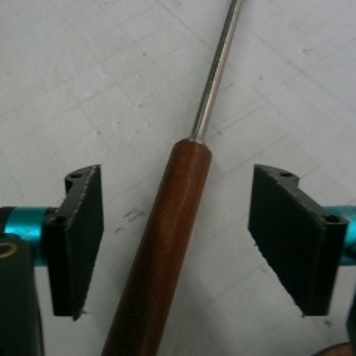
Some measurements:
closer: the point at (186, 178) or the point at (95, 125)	The point at (186, 178)
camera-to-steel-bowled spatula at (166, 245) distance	11.3 centimetres
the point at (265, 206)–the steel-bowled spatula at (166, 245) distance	3.8 centimetres
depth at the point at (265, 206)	9.5 centimetres
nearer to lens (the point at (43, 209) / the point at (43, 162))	The point at (43, 209)
